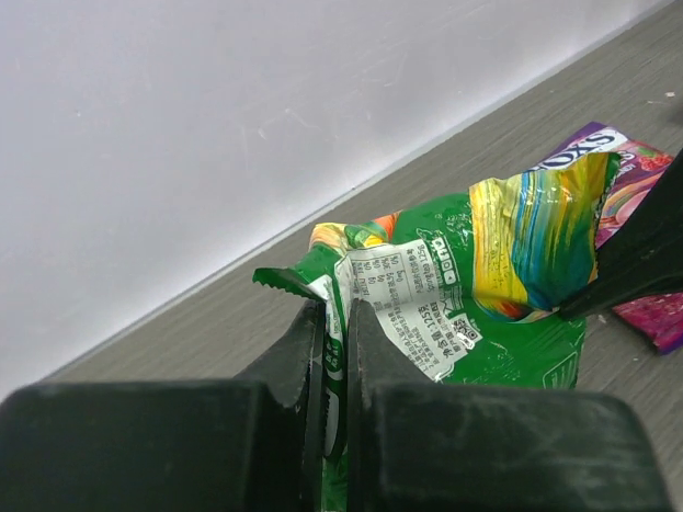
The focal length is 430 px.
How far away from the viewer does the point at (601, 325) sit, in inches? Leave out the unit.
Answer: 10
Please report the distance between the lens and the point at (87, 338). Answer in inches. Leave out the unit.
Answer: 13
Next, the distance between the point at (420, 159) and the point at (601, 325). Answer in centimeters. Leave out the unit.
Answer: 21
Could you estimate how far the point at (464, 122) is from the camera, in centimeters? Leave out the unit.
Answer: 43
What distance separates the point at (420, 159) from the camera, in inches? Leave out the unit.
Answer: 16
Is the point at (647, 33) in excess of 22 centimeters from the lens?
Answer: yes
